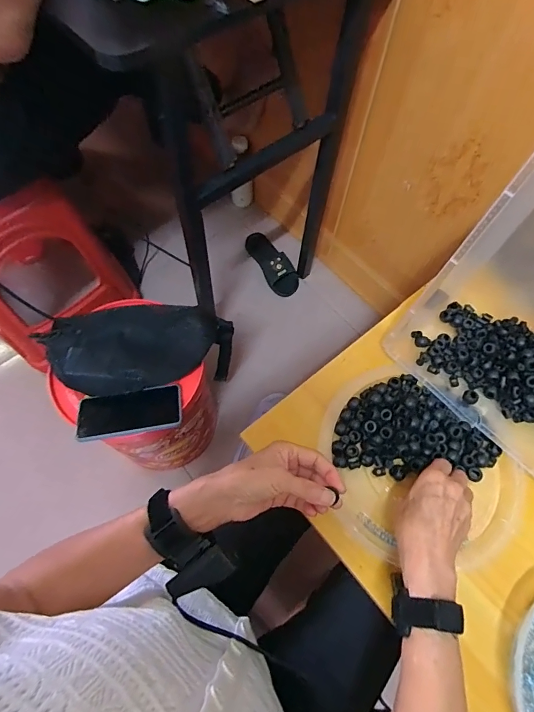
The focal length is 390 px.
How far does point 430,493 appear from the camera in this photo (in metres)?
0.387

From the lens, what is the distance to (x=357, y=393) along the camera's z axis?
1.626 ft

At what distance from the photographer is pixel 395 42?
65.2cm

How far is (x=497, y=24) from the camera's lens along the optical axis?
1.754ft

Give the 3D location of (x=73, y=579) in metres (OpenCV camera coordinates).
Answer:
(-0.161, 0.186, 0.326)

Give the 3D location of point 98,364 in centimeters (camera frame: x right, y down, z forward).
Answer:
(-27.4, 1.3, 63.5)

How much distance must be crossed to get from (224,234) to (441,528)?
3.446 ft

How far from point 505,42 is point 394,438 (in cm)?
56.5

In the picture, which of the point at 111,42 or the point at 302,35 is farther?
the point at 302,35

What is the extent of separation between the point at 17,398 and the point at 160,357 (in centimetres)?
78.5

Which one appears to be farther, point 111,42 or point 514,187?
point 111,42

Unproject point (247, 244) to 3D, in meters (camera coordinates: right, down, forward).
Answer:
(-0.062, -0.350, 1.231)

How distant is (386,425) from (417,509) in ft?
0.363

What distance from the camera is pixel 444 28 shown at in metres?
0.587

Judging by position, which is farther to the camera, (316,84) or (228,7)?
(316,84)

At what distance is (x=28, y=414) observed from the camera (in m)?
1.236

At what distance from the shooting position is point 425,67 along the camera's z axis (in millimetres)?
637

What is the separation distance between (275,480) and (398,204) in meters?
0.712

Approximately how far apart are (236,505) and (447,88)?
706mm

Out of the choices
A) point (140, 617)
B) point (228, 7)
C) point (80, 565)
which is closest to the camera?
point (140, 617)

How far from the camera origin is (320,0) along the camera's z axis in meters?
0.583

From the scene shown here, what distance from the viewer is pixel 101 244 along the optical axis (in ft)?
3.459

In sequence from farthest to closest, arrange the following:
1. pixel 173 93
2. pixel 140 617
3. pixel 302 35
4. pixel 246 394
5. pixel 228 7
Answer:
pixel 246 394 > pixel 302 35 > pixel 173 93 > pixel 228 7 > pixel 140 617
